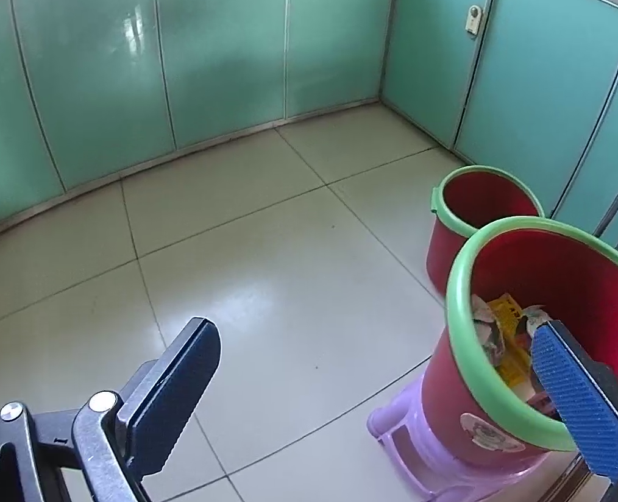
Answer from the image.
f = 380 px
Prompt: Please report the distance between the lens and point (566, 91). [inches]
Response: 28.7

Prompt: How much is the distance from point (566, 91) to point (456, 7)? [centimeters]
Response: 44.3

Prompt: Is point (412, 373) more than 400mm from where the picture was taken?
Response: Yes

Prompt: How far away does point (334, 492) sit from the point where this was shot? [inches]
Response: 22.8

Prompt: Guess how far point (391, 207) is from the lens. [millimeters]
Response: 1063

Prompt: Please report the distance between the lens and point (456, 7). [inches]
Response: 35.4

